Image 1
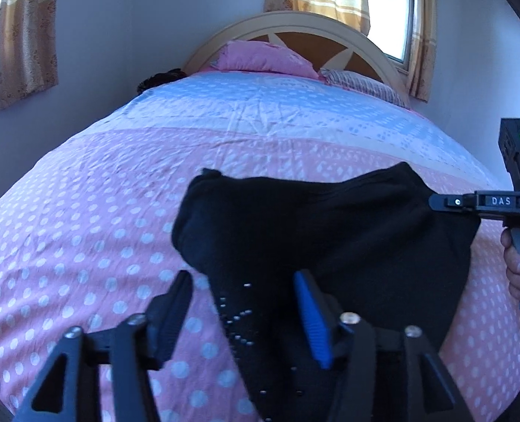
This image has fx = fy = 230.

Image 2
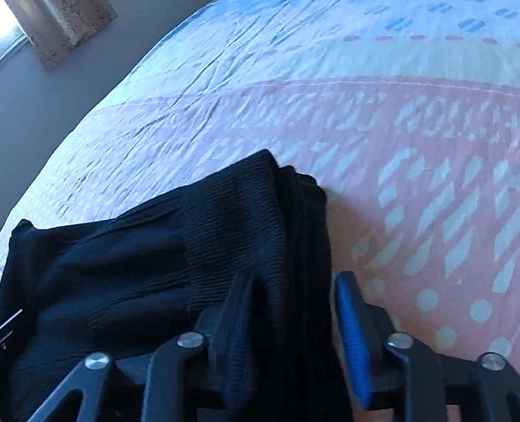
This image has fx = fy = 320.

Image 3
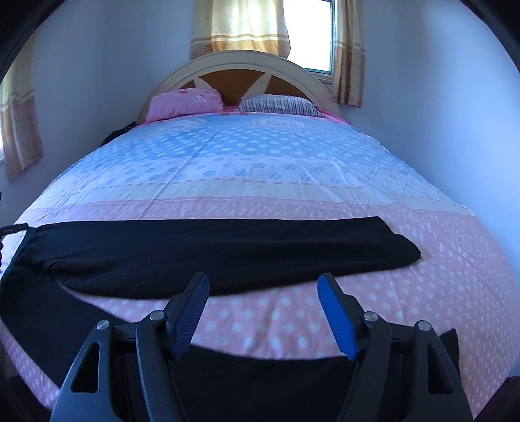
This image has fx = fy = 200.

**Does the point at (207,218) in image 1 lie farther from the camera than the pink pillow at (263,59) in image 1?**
No.

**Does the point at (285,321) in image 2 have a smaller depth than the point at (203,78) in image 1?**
Yes.

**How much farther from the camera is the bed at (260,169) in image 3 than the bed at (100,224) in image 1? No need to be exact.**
31 cm.

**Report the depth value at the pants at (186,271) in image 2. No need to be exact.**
Approximately 14 cm.

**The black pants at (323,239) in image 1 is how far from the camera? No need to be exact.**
Approximately 14 cm.

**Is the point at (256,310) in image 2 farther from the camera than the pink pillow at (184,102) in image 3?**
No.

